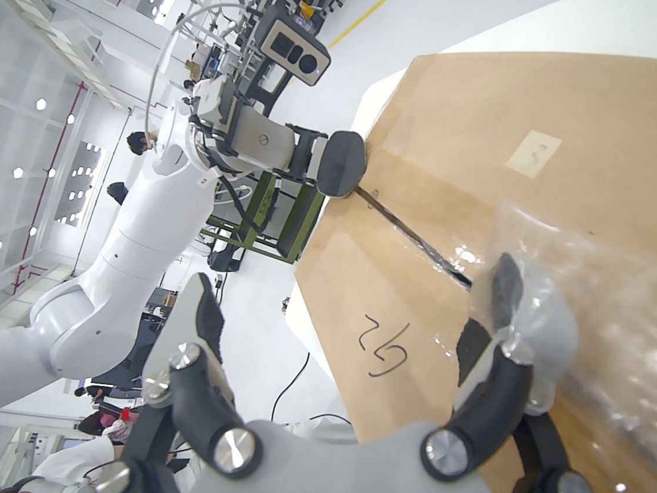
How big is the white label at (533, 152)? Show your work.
Physical size ≈ 2.1 cm
Opposite edges: (519, 172), (547, 135)
Apparent size = √((547 - 519)² + (172 - 135)²) = 46 px
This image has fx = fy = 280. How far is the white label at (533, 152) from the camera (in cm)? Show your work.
Distance = focal length × physical size / apparent size = 280 × 2.1 / 46 = 12.8 cm
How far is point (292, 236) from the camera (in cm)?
193.5
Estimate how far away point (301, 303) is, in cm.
61.2
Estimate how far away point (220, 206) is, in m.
1.890
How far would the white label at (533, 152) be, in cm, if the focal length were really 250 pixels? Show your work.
Distance = focal length × physical size / apparent size = 250 × 2.1 / 46 = 11.4 cm
